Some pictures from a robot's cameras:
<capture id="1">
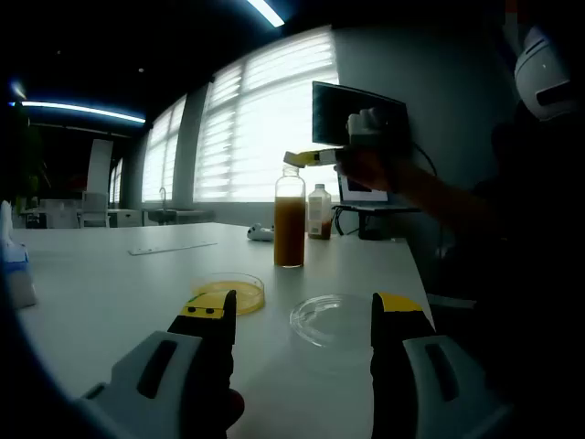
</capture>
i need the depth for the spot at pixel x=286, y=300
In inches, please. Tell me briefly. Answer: Roughly 10.1in.
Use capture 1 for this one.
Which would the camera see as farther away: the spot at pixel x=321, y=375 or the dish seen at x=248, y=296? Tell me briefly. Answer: The dish seen at x=248, y=296 sits farther back.
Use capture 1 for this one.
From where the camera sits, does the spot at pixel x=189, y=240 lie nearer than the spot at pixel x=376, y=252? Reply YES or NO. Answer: NO
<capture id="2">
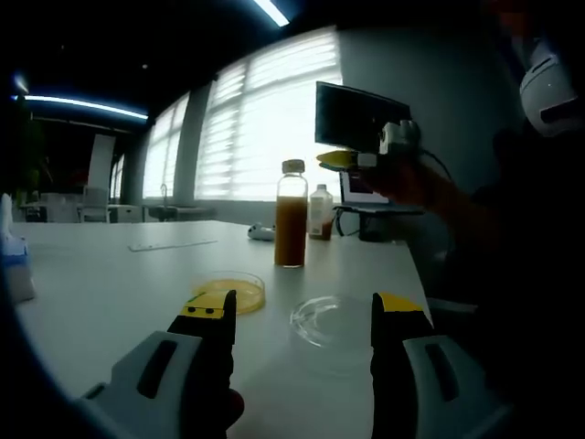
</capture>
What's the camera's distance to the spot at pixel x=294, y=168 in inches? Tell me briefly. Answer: Looks like 15.9in.
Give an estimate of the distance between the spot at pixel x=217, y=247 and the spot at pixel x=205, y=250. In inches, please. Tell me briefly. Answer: Roughly 2.1in in a straight line.
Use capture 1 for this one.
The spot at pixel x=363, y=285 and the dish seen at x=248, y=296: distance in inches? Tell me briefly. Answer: Looks like 7.4in.
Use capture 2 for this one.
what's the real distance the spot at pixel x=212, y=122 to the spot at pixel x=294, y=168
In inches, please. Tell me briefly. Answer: Estimated: 87.0in.
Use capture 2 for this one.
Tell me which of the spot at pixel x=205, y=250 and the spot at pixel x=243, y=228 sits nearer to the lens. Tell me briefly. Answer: The spot at pixel x=205, y=250 is nearer.
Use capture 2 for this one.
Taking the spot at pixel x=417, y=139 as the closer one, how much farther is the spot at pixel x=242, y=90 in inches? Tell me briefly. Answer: That's about 61.1in.
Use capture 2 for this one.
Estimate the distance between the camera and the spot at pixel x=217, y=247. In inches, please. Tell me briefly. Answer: Around 20.8in.
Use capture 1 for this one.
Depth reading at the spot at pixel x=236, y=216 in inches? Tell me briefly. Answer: Maybe 70.7in.
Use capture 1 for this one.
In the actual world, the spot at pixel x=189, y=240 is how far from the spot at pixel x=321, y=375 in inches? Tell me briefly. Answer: Somewhere around 26.0in.
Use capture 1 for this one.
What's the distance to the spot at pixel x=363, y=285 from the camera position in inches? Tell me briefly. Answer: 11.8in, roughly.
